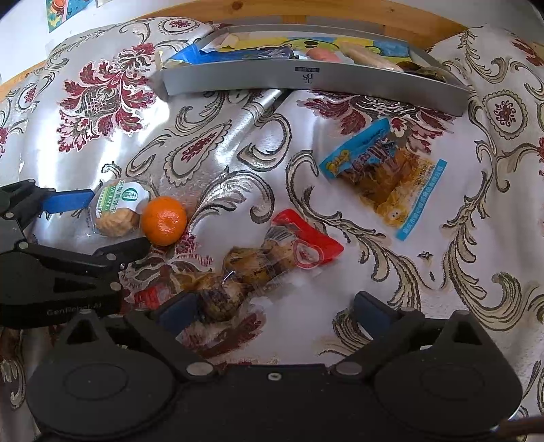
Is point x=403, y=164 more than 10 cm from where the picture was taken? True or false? true
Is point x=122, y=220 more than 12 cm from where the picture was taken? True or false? true
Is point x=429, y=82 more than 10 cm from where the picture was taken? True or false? true
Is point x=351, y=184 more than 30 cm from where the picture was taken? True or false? false
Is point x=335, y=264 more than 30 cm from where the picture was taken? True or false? false
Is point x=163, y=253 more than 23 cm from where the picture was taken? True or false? false
